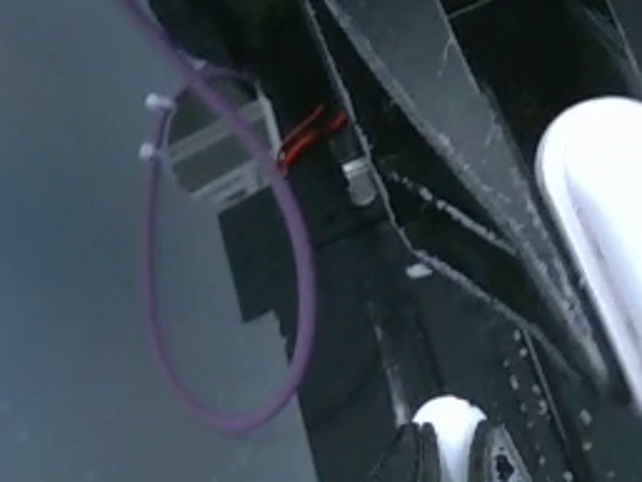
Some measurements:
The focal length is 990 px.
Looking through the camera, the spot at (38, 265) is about 582 mm away.
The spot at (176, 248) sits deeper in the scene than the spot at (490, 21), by 318 mm.
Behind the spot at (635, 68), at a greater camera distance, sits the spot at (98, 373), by 345 mm.
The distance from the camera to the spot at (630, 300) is 165 mm.
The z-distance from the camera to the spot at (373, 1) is 185 mm.
